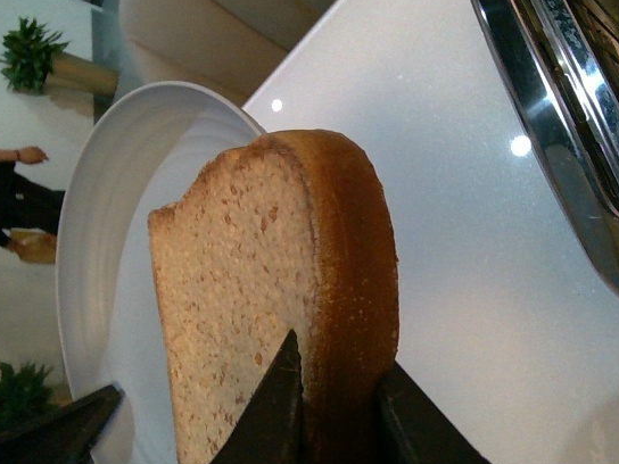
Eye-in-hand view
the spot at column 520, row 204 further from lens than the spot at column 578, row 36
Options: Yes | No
Yes
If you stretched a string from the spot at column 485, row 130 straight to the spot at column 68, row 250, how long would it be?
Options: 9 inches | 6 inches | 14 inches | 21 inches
14 inches
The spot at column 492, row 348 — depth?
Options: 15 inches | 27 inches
15 inches
